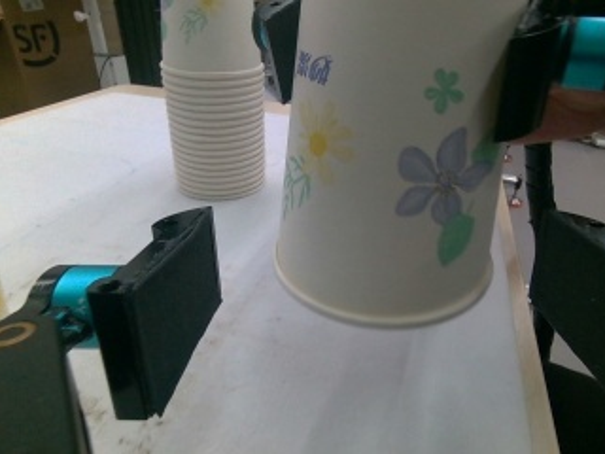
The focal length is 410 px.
the cup @ (392, 190) depth (from camera):
9.4 centimetres
the spot at pixel (233, 207) depth value:
31.7 centimetres
camera-to-spot at pixel (407, 396) distance:
17.6 centimetres
lens-to-spot at pixel (356, 87) distance:
8.9 centimetres
the spot at pixel (511, 411) distance to camera:
16.9 centimetres
farther from lens, the spot at pixel (44, 180) or the spot at pixel (118, 347):
The spot at pixel (44, 180)
the spot at pixel (594, 52) camera distance:
8.3 centimetres
